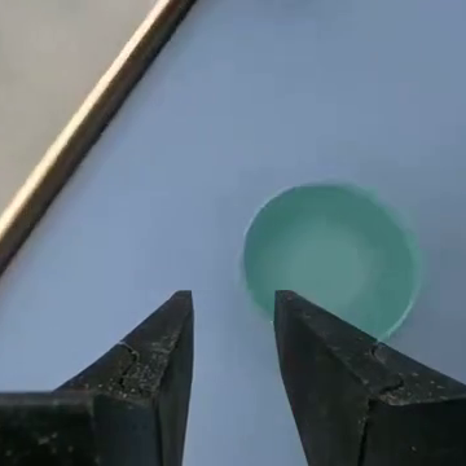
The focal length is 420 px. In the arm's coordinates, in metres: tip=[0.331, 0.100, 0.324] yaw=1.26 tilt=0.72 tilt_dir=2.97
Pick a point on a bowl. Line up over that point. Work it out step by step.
Bowl: at (332, 259)
Where the gripper would land: (245, 373)
Gap right in the picture ~ 0.092 m
Gap up in the picture ~ 0.109 m
Picture right, in the arm's axes = (cos(yaw), sin(yaw)) = (cos(1.26), sin(1.26)) = (0.306, 0.952)
Picture up, in the arm's axes = (-sin(yaw), cos(yaw)) = (-0.952, 0.306)
Move = gap right * picture right + gap up * picture up = 0.092 * (0.306, 0.952) + 0.109 * (-0.952, 0.306) = (-0.076, 0.121) m
New position = tip + move = (0.331, 0.100) + (-0.076, 0.121) = (0.255, 0.221) m
Length of the move = sqrt((-0.076)**2 + 0.121**2) = 0.143 m
Lined up before the move (within 0.02 m)? 0.143 >= 0.02, so no
